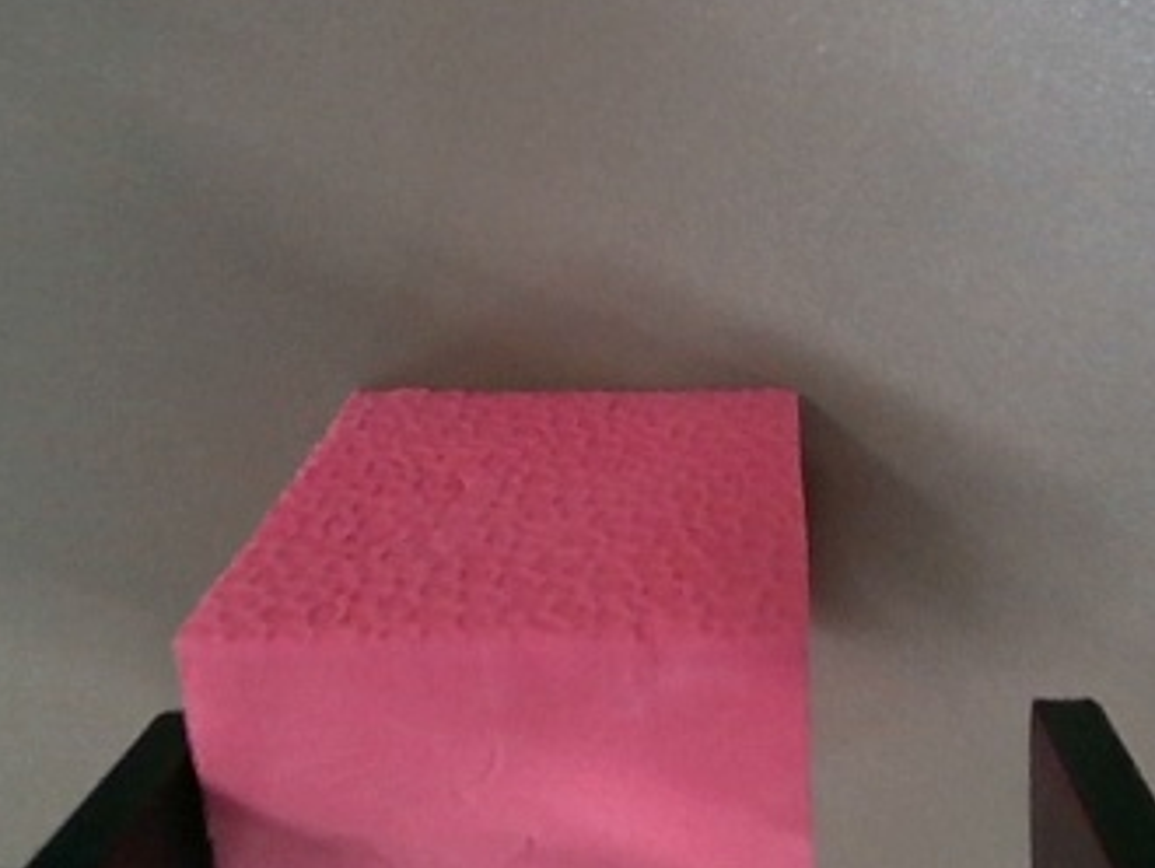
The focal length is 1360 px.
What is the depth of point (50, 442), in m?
0.182
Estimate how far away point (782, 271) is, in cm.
17.4
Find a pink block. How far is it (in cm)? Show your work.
Pixel: (498, 659)
Endpoints: (190, 731), (806, 731)
Apparent size = 806 − 190 = 616 px
Actual size ≈ 5.8 cm
Distance from the camera = focal length × actual size / apparent size = 1360 × 5.8 / 616 = 12.8 cm
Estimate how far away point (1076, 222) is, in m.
0.172
